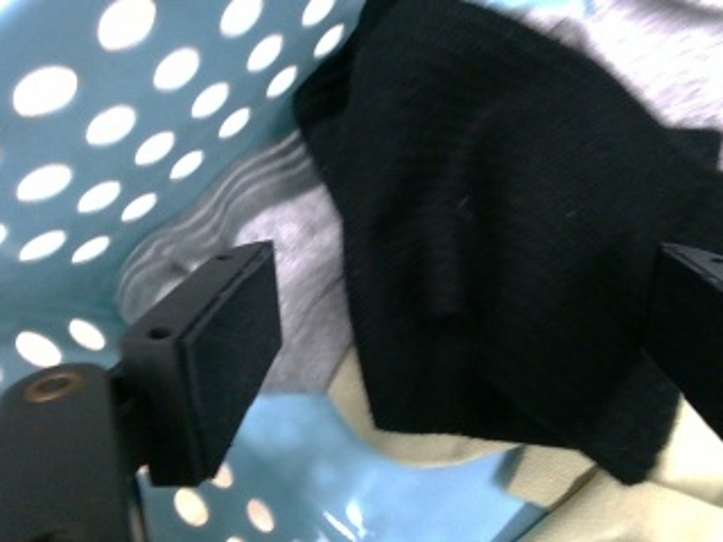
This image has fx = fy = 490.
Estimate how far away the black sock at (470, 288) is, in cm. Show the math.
Physical span ≈ 9.0 cm
Edge pixels: (395, 430), (592, 59)
Apparent span = √((592 - 395)² + (430 - 59)²) = 420 px
Depth = focal length · physical span / apparent span = 490 · 9.0 / 420 = 10.5 cm
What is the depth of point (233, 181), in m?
0.13
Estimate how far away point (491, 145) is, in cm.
10.2
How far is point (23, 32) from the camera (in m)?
0.06
